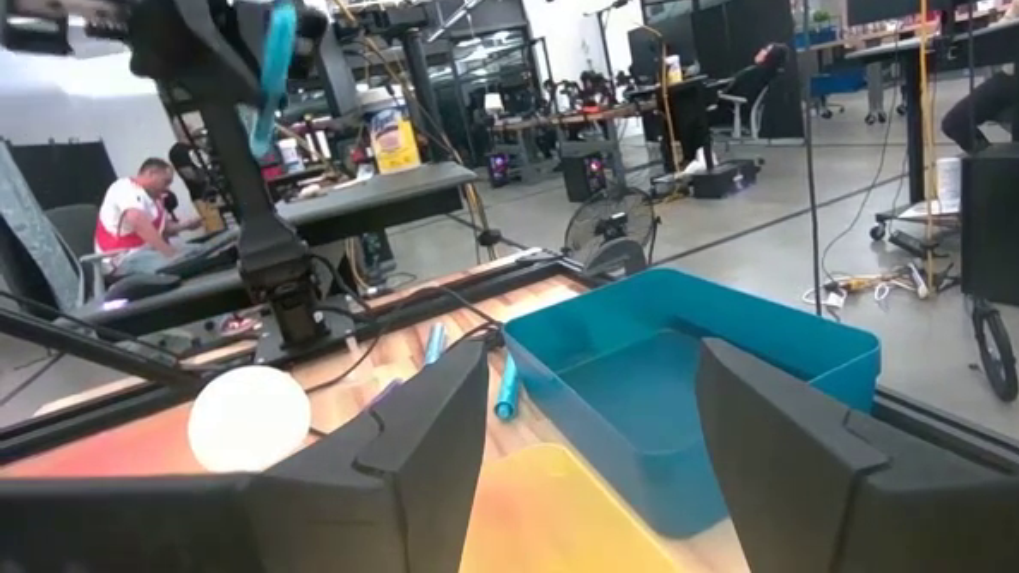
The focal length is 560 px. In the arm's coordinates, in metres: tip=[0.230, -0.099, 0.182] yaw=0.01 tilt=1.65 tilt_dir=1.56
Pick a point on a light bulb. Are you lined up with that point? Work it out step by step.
Light bulb: at (249, 421)
Spot straight below the gripper: below the picture
Error right in the picture ≈ -0.179 m
Error up in the picture ≈ 0.151 m
Picture right, in the arm's axes = (cos(yaw), sin(yaw)) = (cos(0.01), sin(0.01)) = (1.000, 0.010)
Picture up, in the arm's axes = (-sin(yaw), cos(yaw)) = (-0.010, 1.000)
Move = error right * picture right + error up * picture up = -0.179 * (1.000, 0.010) + 0.151 * (-0.010, 1.000) = (-0.181, 0.149) m
New position = tip + move = (0.230, -0.099) + (-0.181, 0.149) = (0.049, 0.050) m
Length of the move = sqrt((-0.181)^2 + 0.149^2) = 0.234 m
Lined up (within 0.02 m)? 0.234 >= 0.02, so no
